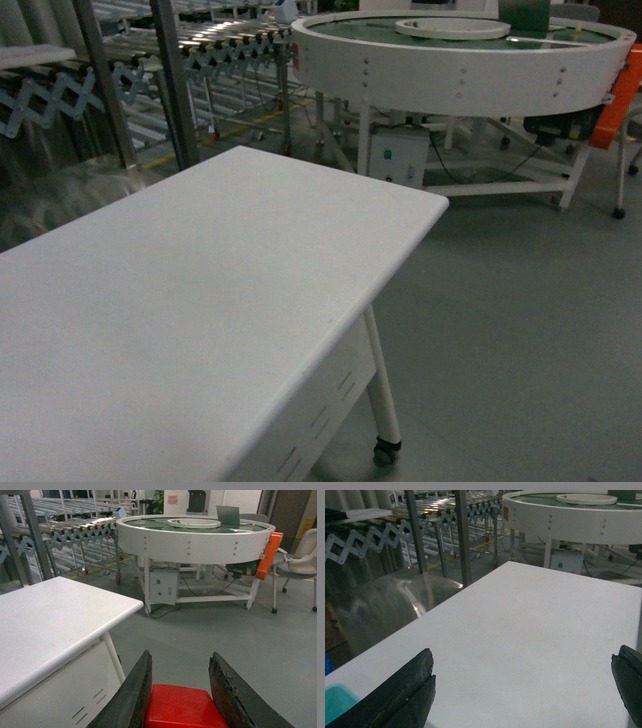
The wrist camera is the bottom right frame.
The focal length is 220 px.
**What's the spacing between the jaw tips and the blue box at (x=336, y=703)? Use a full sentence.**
Distance from the claw tips to the blue box at (x=336, y=703) is estimated at 29.3 cm.

